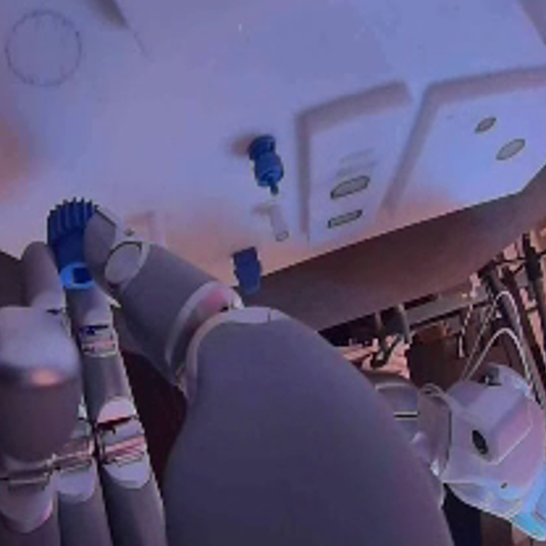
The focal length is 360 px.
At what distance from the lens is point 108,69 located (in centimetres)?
10.3

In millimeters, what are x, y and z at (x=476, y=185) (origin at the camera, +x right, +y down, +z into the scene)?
(159, -59, 262)

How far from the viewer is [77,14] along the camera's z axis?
8.3cm

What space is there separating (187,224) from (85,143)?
0.087 m

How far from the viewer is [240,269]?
0.843 ft

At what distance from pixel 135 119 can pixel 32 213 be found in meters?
0.066

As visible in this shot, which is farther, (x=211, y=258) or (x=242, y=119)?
(x=211, y=258)

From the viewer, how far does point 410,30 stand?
0.132 metres

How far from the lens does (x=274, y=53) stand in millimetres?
125

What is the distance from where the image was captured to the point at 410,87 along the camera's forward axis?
161mm

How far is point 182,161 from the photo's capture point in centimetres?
15.7

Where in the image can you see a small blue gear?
(69, 234)

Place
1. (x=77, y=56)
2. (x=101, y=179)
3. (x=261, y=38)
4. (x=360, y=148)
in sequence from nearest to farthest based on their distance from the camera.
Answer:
1. (x=77, y=56)
2. (x=261, y=38)
3. (x=101, y=179)
4. (x=360, y=148)

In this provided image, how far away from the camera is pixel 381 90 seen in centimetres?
15.8

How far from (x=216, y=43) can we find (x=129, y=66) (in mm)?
29

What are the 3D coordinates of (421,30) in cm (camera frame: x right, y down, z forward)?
(6.3, -7.9, 13.3)

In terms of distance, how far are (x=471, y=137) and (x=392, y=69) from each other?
8.1 centimetres

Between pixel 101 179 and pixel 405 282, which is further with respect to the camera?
pixel 405 282
